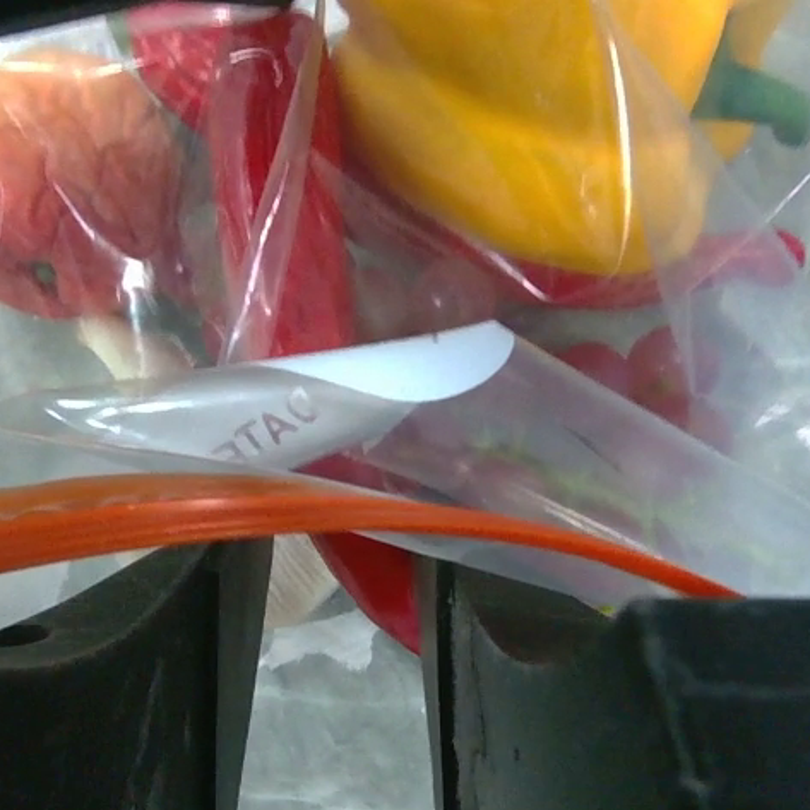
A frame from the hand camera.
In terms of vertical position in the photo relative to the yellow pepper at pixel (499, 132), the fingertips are further down.
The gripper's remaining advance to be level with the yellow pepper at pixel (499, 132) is 3.3 centimeters.
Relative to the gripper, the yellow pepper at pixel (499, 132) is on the right.
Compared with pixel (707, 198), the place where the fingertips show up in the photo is lower.
